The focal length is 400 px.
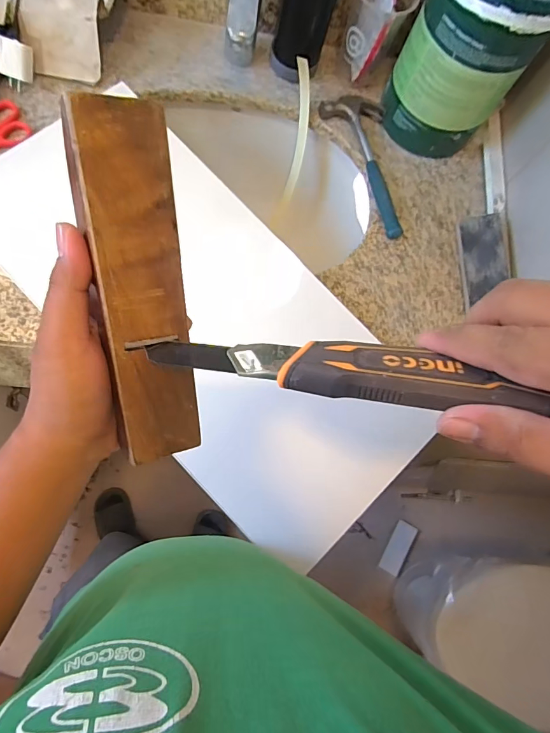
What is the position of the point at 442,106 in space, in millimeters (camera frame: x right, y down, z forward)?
(242, -378, 686)

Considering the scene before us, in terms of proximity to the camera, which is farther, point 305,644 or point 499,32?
point 499,32

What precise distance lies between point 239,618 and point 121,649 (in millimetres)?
81

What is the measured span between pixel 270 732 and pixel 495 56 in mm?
758

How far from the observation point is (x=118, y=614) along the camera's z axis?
240 millimetres

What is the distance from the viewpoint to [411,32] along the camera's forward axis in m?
0.660

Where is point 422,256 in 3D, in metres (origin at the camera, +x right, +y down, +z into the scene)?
(0.220, -0.160, 0.674)

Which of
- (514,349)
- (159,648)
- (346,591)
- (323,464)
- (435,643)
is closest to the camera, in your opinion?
(514,349)

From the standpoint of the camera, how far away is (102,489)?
3.992ft

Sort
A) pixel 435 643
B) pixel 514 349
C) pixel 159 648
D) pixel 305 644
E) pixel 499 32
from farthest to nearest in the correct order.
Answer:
pixel 435 643
pixel 499 32
pixel 305 644
pixel 159 648
pixel 514 349

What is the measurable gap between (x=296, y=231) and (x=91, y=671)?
783 mm

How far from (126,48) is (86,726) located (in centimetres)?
85.5

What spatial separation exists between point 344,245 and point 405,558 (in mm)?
1086

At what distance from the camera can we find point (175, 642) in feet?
0.707

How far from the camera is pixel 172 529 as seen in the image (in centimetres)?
125.3

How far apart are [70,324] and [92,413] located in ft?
0.168

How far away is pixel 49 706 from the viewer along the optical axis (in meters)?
0.164

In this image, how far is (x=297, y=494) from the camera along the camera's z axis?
0.478 meters

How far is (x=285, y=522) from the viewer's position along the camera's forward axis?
1.529 ft

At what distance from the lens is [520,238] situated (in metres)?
0.679

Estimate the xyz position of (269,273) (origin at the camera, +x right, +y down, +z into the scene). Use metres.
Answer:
(-0.012, -0.112, 0.532)

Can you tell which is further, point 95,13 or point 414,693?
point 95,13
